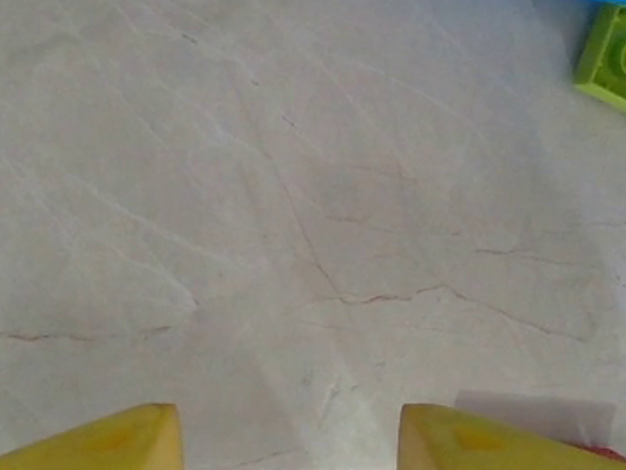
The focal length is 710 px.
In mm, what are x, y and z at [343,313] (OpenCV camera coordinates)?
(10, 25, 231)

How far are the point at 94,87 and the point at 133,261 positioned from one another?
0.053 meters

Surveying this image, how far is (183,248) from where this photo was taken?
21.3 centimetres

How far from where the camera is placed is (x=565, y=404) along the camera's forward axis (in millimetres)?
260

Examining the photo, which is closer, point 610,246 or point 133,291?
point 133,291

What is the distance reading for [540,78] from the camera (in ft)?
0.783

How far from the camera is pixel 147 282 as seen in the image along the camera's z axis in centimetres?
21.2

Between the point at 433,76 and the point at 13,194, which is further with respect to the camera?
the point at 433,76

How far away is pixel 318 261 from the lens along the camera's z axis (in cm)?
22.6

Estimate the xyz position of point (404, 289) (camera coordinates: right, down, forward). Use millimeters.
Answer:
(30, 18, 236)

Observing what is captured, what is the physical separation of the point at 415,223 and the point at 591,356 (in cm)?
8.5

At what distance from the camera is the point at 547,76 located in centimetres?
23.9

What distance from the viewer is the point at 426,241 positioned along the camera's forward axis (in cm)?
23.5

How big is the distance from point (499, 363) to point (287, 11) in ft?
0.455

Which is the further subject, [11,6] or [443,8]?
[443,8]

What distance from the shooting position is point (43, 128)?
0.197 meters

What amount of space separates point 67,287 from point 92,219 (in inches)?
0.84

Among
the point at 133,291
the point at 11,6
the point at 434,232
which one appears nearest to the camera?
the point at 11,6

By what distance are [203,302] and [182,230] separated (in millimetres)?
23

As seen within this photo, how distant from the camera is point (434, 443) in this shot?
7.9 cm

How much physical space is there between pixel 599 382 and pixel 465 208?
85mm

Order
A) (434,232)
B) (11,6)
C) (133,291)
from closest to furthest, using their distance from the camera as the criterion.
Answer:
(11,6)
(133,291)
(434,232)

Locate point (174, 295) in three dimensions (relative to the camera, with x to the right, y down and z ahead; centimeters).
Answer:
(-4.2, 1.8, 21.5)
